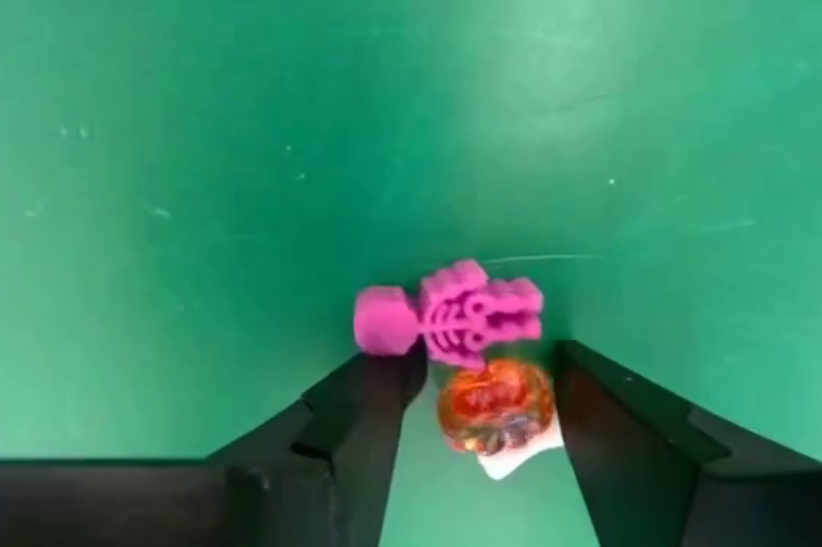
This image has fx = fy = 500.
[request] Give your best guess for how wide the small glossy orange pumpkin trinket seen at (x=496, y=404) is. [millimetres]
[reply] Roughly 22 mm.
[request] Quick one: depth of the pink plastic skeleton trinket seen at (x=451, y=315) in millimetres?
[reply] Somewhere near 83 mm.
